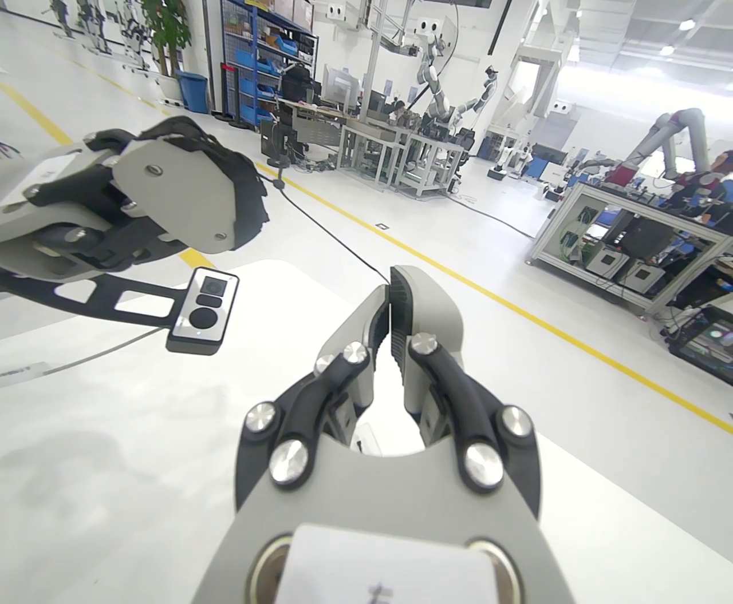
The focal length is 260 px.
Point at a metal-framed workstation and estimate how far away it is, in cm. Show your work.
Position in the image: (604, 263)
Endpoints: (613, 294), (650, 206)
Size in the image = √((650 - 613)² + (294 - 206)²) = 95 px
True size ≈ 86.3 cm
Distance = focal length · true size / size in the image = 260 · 86.3 / 95 = 236.2 cm
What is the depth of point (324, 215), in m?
2.534
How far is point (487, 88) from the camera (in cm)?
379.1
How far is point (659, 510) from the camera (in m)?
1.059
